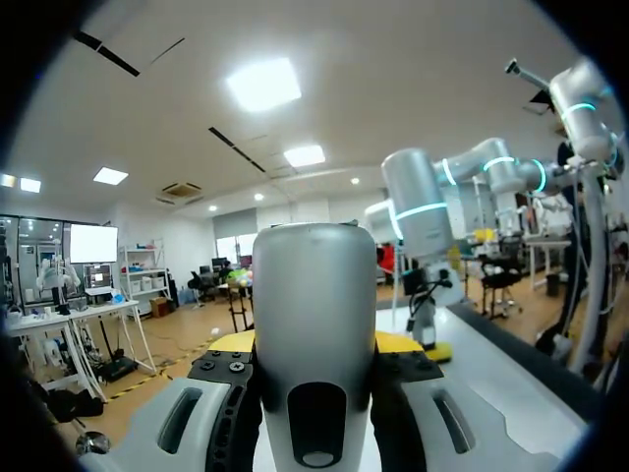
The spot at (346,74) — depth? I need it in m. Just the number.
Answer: 1.52
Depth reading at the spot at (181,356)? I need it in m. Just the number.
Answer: 1.71
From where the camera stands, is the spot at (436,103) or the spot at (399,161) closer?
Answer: spot at (399,161)
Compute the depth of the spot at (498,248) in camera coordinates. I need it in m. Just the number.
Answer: 3.04
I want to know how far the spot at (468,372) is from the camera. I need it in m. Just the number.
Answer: 0.25
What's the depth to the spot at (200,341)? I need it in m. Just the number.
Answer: 2.19
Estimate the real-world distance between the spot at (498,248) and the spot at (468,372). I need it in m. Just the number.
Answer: 4.36
